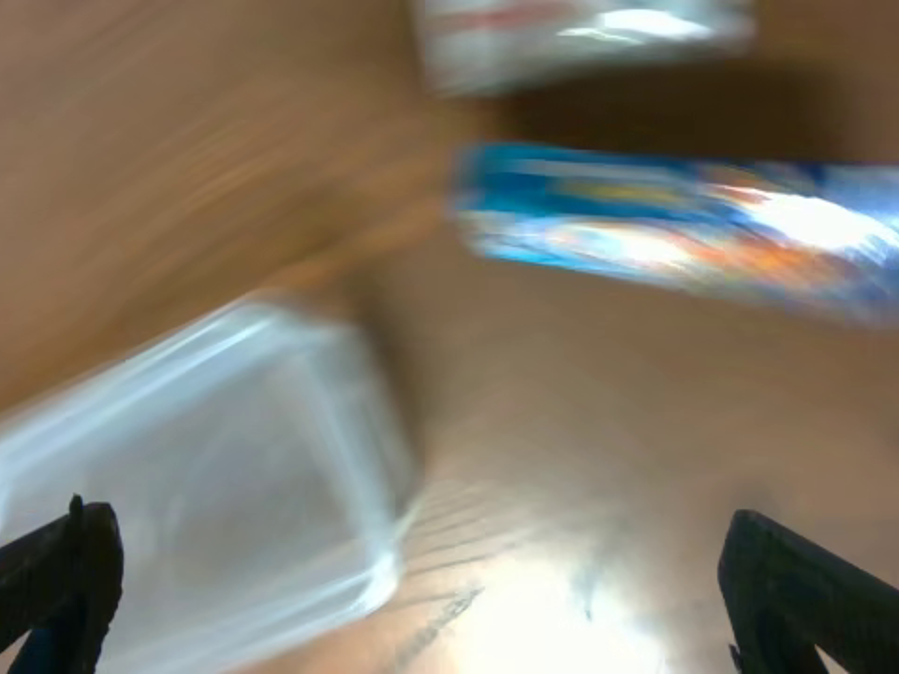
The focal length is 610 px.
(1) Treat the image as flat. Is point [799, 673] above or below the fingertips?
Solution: Point [799, 673] appears below the fingertips in the image.
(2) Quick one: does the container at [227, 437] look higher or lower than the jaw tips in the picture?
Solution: In the picture, the container at [227, 437] appears higher than the jaw tips.
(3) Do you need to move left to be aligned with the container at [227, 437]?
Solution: yes
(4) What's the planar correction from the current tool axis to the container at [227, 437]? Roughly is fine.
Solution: The gripper should go 11 cm left and 13 cm down.
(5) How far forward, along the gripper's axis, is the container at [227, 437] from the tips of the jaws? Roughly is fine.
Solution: Looks like 22 cm.
